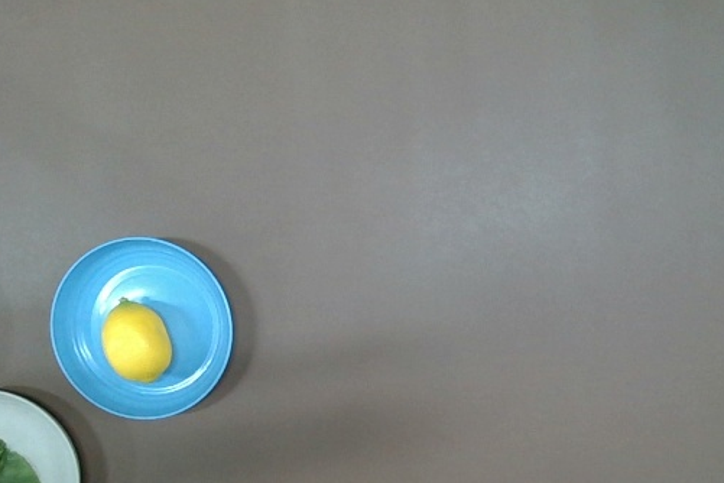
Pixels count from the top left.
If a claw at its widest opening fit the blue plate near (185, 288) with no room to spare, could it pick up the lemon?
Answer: Yes.
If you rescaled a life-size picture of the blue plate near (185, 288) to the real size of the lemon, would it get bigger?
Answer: No.
